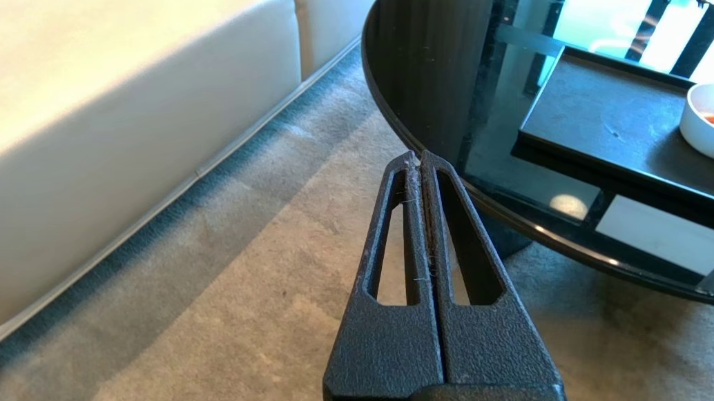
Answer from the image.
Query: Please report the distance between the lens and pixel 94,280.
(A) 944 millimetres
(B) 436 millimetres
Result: (A)
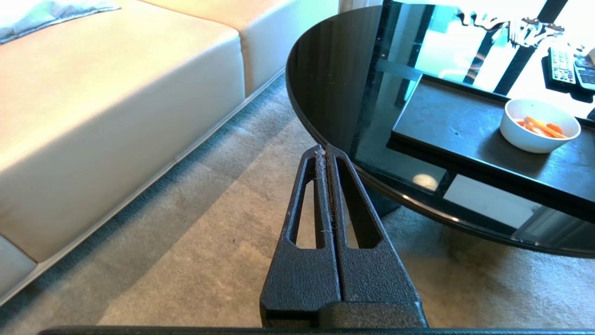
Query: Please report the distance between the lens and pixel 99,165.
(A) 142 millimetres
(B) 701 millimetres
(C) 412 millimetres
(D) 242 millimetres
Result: (B)
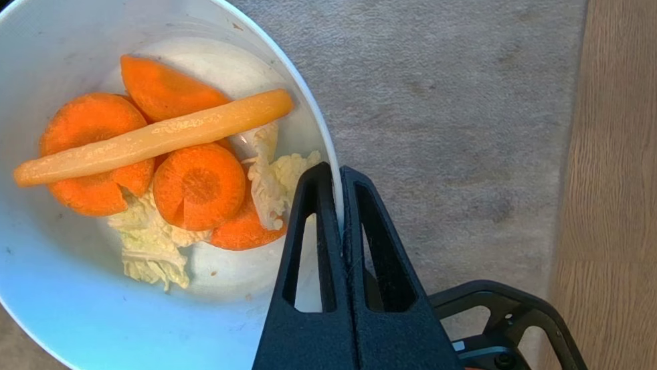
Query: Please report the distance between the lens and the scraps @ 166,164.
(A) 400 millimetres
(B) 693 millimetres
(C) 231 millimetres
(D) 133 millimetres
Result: (D)
